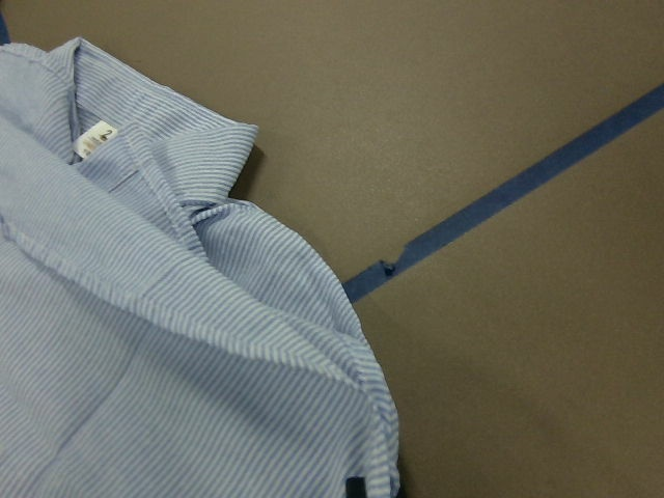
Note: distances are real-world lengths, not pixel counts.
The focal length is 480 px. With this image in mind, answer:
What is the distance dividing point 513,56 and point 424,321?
0.481 feet

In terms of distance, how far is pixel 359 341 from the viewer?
18.4cm

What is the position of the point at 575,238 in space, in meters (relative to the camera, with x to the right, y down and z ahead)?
(0.098, -0.004, 0.194)

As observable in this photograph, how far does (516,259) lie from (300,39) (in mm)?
179

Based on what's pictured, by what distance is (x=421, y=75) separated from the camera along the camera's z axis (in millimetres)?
249

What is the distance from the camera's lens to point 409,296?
19.7 cm

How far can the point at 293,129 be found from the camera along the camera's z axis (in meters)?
0.252

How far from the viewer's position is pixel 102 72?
0.298 metres

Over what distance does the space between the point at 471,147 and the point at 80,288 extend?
7.43 inches

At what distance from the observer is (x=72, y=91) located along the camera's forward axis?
11.61 inches

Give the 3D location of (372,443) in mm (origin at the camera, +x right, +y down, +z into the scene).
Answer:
(13, 66, 161)

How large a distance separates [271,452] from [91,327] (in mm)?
99

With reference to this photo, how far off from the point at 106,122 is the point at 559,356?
0.265 meters

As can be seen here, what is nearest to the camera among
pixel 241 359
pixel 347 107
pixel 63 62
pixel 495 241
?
pixel 241 359

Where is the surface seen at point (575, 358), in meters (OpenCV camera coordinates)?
(0.088, 0.040, 0.174)

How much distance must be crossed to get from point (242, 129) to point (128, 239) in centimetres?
8.1

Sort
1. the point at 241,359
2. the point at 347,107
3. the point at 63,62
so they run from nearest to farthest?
the point at 241,359 → the point at 347,107 → the point at 63,62

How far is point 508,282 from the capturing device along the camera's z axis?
7.53 inches

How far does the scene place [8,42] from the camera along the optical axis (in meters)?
0.343

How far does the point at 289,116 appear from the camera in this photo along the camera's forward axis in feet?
0.840

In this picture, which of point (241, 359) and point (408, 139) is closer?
point (241, 359)

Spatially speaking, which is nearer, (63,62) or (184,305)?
(184,305)

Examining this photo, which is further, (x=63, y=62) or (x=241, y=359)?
(x=63, y=62)
